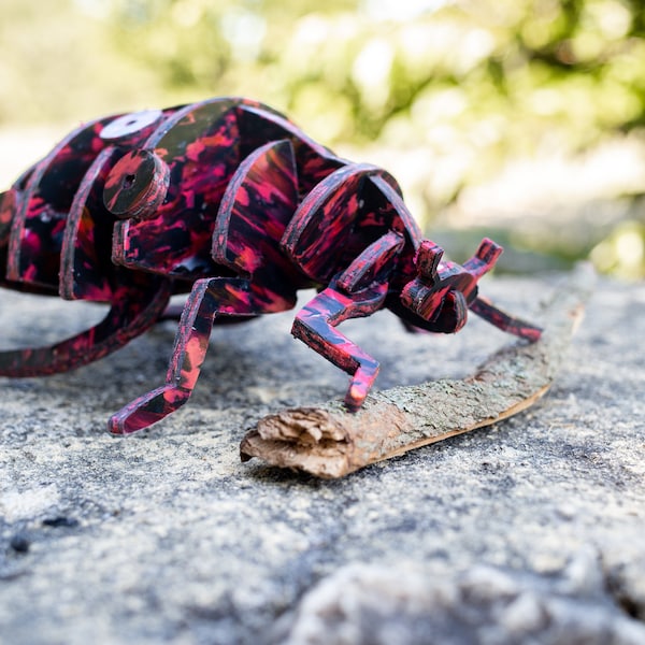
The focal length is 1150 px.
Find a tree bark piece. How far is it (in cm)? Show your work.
Location: (424, 403)
Endpoints: (243, 458), (578, 323)
Apparent size = sqrt((578 - 243)^2 + (458 - 323)^2) = 361 px
True size ≈ 8.5 cm
Depth = focal length * true size / apparent size = 1150 * 8.5 / 361 = 27.1 cm
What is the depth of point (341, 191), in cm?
28.0
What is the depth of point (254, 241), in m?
0.282
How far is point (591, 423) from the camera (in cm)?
30.2
